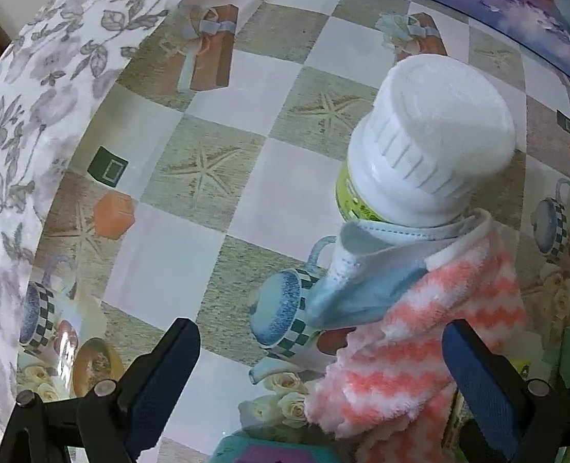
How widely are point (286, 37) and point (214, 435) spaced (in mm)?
278

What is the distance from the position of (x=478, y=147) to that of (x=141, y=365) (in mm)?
121

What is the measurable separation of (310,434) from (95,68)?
12.79 inches

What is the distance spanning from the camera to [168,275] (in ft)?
0.572

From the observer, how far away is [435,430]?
0.424ft

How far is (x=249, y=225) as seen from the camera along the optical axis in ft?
0.592

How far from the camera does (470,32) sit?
0.699 ft

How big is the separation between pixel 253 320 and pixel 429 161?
126 mm

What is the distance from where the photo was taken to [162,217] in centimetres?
18.1

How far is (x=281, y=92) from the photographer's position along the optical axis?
19.9cm

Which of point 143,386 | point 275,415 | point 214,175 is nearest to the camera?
point 143,386

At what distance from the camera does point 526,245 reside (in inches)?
6.72

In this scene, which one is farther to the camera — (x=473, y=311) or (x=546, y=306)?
(x=546, y=306)

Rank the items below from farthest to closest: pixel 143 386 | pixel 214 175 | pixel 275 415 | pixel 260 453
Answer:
pixel 214 175, pixel 275 415, pixel 260 453, pixel 143 386

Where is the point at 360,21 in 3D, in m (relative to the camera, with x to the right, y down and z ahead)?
(0.058, -0.176, 0.216)

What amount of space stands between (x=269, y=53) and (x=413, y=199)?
0.559 ft

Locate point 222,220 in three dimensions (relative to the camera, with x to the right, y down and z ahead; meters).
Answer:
(-0.037, -0.006, 0.181)

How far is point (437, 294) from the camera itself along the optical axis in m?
0.115

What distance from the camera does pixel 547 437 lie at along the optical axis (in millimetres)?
41

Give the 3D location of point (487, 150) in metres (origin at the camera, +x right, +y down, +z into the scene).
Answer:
(0.061, -0.025, 0.080)

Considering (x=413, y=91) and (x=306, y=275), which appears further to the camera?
(x=306, y=275)

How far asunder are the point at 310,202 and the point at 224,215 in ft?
0.167
